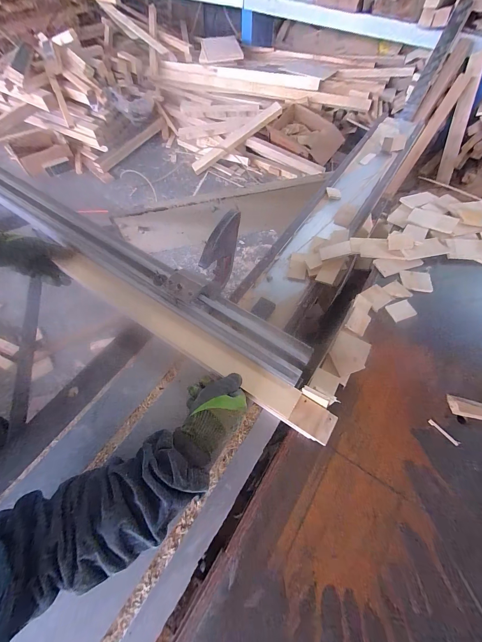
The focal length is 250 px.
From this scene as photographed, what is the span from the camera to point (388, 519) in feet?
1.235

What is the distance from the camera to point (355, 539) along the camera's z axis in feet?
1.196

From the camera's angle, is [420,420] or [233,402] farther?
[420,420]

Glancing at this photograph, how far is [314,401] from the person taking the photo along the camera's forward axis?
42.5 centimetres

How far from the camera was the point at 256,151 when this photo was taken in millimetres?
2439

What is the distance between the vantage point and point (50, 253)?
0.582 metres

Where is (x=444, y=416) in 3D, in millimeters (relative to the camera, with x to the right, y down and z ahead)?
(365, 171, 450)

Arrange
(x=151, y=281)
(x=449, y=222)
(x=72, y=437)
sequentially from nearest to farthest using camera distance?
(x=72, y=437)
(x=151, y=281)
(x=449, y=222)

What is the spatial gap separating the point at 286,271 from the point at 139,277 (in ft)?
1.437

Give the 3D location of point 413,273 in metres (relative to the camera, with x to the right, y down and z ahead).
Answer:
(0.423, -0.117, 0.616)

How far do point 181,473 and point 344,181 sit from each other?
1145mm

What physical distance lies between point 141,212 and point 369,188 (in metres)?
1.027

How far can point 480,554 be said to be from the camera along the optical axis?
1.187ft

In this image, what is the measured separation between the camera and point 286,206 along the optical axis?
138.5 cm

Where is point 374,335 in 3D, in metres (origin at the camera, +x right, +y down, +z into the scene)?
(0.276, 0.029, 0.520)

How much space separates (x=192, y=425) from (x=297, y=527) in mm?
219

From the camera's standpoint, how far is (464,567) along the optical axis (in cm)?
35.4

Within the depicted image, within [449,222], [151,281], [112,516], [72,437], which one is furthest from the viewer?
[449,222]

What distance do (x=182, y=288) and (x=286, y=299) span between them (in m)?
0.346

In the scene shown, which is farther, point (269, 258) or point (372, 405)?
point (269, 258)

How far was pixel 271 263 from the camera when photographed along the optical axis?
2.575 feet

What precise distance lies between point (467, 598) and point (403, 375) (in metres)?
0.306

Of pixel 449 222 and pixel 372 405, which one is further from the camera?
pixel 449 222
